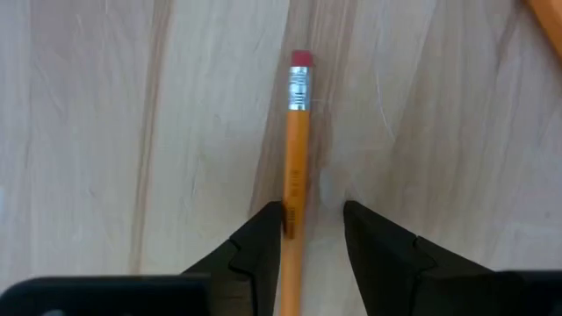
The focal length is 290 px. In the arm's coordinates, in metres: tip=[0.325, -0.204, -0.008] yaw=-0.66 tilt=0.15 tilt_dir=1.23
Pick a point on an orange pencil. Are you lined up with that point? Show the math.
Orange pencil: pixel (297, 167)
Where the gripper would land: (309, 210)
Gap right in the picture ≈ -0.005 m
Gap up in the picture ≈ 0.019 m
Picture right, in the arm's axes = (cos(yaw), sin(yaw)) = (cos(-0.66), sin(-0.66)) = (0.790, -0.613)
Picture up, in the arm's axes = (-sin(yaw), cos(yaw)) = (0.613, 0.790)
Move = gap right × picture right + gap up × picture up = -0.005 × (0.790, -0.613) + 0.019 × (0.613, 0.790) = (0.008, 0.018) m
Target = tip + move = (0.325, -0.204) + (0.008, 0.018) = (0.333, -0.186) m
Distance to move = √(0.008² + 0.018²) = 0.01970 m
Lined up (within 0.02 m)? 0.01970 < 0.02, so yes
